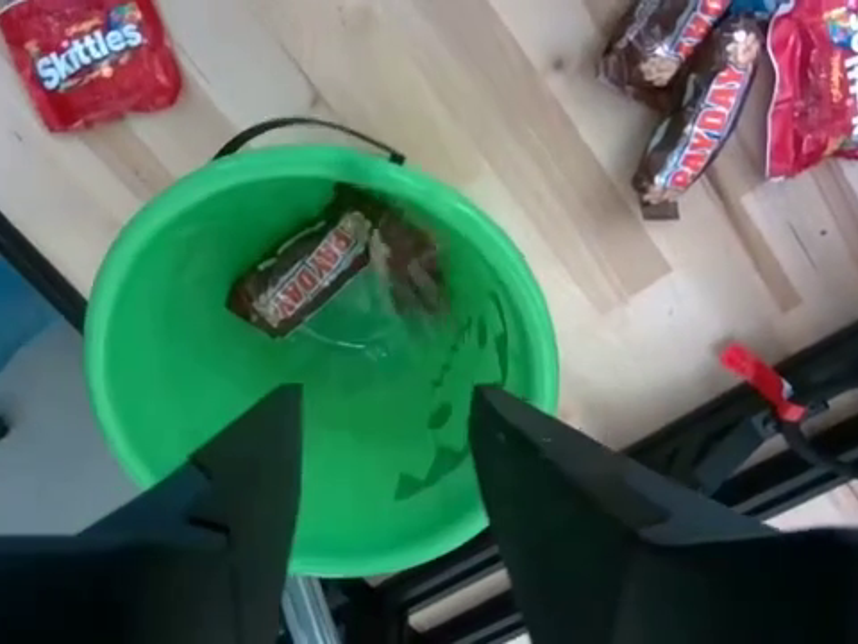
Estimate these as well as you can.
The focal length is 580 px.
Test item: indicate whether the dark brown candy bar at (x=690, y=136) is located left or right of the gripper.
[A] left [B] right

[B] right

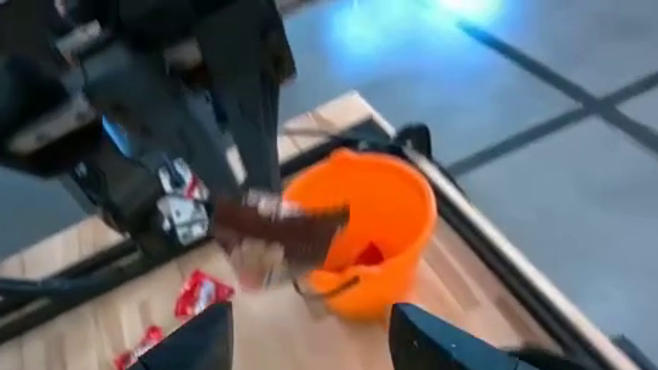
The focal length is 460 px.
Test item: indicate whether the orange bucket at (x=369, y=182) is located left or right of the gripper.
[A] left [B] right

[B] right

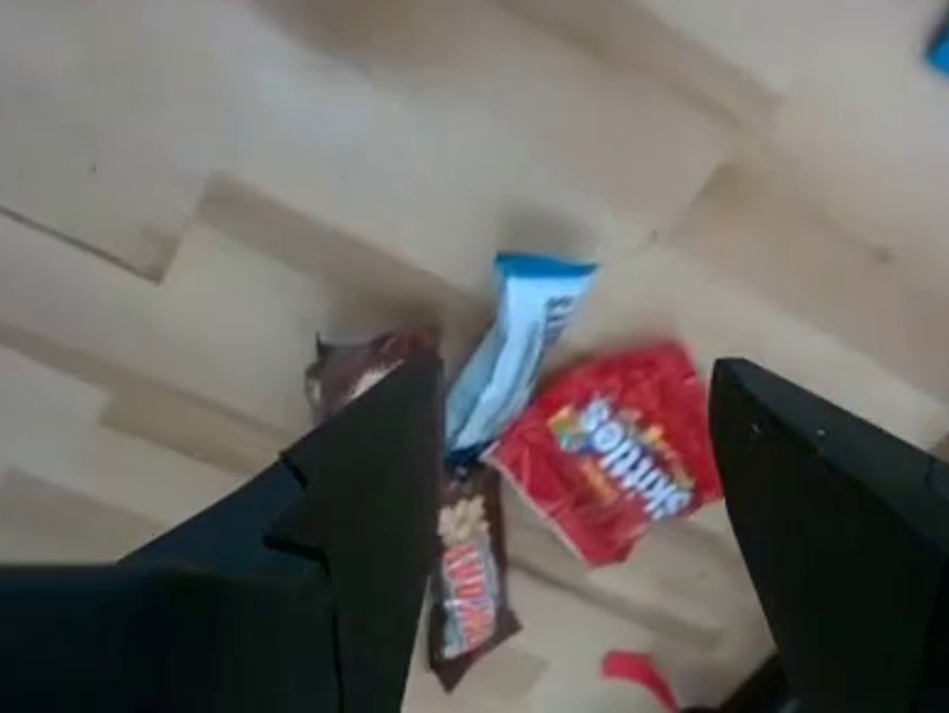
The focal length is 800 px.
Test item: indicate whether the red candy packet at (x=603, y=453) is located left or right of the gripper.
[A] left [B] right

[B] right

